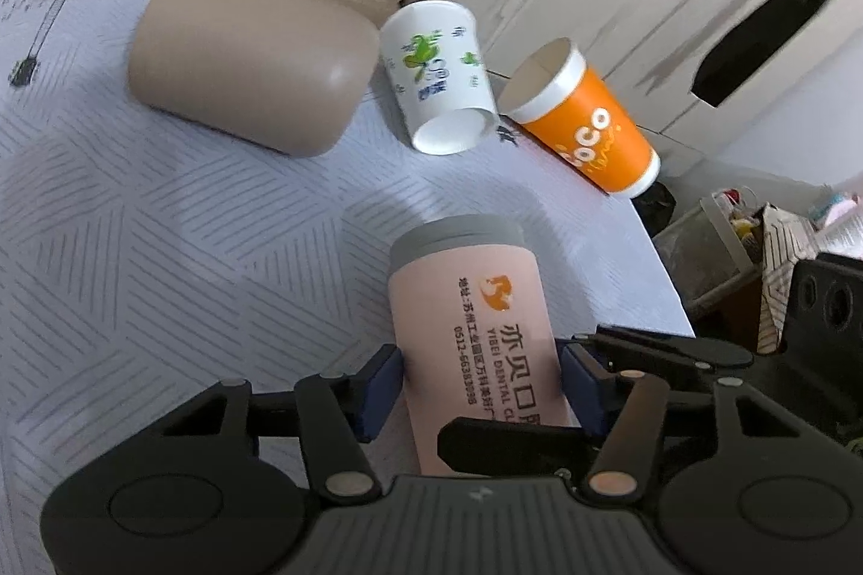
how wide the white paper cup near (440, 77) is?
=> 57 mm
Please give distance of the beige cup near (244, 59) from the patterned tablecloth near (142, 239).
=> 84 mm
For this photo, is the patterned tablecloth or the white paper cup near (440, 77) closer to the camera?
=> The patterned tablecloth
